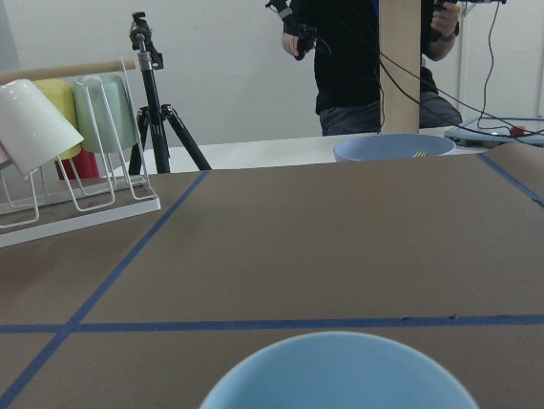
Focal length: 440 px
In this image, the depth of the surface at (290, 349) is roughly 14 cm.
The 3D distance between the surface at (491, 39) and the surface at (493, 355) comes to 246 cm.
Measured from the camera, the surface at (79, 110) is 52 cm away.
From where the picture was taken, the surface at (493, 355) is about 25 cm away.
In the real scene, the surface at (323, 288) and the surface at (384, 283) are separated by 5 cm, point to point.
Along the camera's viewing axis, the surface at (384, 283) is 33 cm out.
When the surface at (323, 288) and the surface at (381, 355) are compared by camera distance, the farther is the surface at (323, 288).
